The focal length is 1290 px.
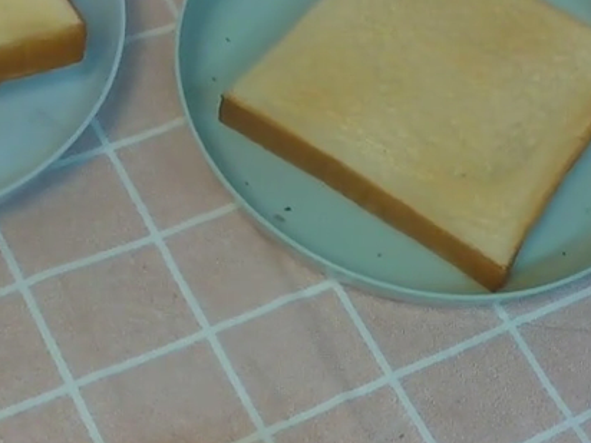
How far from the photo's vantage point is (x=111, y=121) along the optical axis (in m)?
0.465

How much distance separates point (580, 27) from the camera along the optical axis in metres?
0.496

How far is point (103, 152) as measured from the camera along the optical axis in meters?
0.457

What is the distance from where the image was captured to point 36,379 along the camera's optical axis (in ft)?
1.323

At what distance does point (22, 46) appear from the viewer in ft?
1.422

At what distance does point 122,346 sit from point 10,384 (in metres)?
0.038

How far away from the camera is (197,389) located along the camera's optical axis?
41.3 cm

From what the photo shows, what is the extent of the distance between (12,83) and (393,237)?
0.144 m

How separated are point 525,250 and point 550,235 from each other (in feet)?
0.042

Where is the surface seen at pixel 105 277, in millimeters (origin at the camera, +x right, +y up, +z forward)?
(-63, -19, 429)

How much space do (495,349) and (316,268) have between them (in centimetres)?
6.8

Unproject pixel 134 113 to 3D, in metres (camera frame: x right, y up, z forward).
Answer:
(-0.058, 0.038, 0.469)

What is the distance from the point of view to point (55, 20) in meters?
0.438

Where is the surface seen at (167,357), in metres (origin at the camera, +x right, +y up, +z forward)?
(-0.042, -0.044, 0.417)

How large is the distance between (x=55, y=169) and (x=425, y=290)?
0.134 meters

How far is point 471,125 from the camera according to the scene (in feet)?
1.531

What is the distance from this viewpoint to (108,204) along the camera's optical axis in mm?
446

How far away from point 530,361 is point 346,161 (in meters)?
0.094
